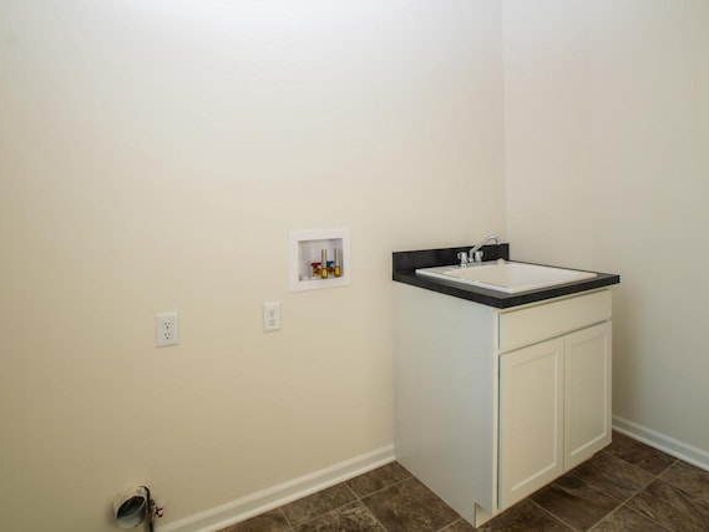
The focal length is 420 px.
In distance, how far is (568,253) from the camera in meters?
2.26

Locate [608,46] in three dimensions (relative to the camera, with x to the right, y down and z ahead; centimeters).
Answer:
(121, -105, 203)

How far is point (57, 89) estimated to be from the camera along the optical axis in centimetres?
126

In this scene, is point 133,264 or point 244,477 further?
point 244,477

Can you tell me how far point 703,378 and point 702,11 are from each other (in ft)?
5.06

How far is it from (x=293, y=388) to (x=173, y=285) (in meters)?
0.63

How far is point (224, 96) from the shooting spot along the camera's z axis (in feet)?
4.99

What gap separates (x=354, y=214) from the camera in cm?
185

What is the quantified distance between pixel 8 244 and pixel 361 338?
130 centimetres

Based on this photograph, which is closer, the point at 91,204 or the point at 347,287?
the point at 91,204

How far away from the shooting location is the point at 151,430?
147 centimetres

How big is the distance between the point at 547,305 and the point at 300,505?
4.15 feet

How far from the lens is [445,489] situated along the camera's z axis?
5.65ft

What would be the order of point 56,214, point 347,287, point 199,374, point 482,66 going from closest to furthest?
point 56,214, point 199,374, point 347,287, point 482,66

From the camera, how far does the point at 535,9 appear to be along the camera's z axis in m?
2.24

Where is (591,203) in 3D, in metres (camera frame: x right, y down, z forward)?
(1.21, -0.32, 2.17)

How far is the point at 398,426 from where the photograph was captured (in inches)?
78.9

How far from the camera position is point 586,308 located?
177 cm

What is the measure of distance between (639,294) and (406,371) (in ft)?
3.93

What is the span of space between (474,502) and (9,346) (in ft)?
5.34

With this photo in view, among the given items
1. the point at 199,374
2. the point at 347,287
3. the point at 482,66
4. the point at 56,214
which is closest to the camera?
the point at 56,214

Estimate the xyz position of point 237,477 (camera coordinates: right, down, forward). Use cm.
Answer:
(-45, 82, 164)

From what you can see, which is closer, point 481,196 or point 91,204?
point 91,204
